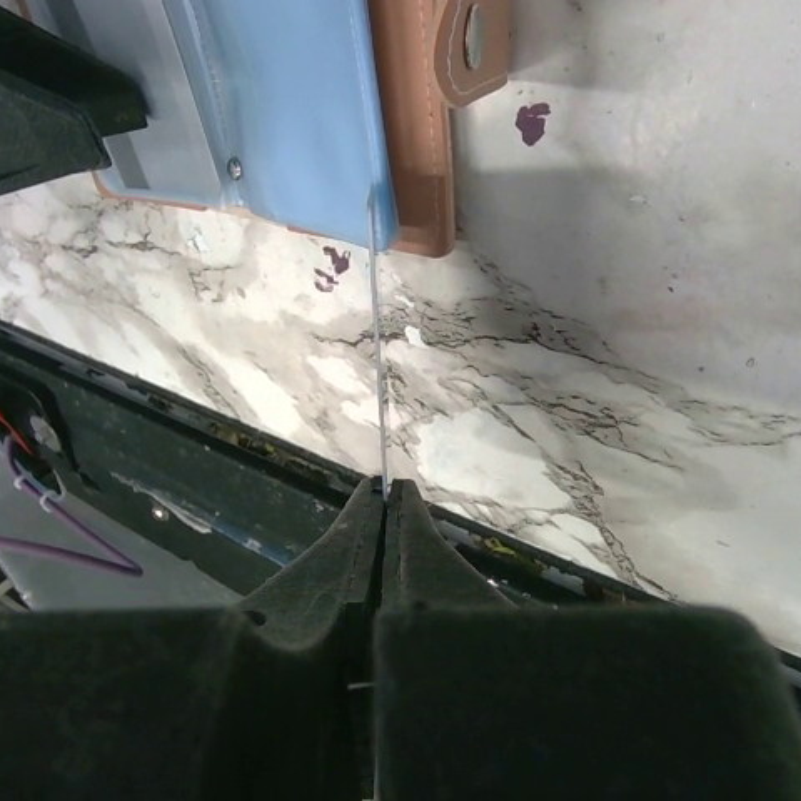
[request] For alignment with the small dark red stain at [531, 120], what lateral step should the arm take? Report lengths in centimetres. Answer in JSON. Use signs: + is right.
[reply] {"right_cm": 3.2}
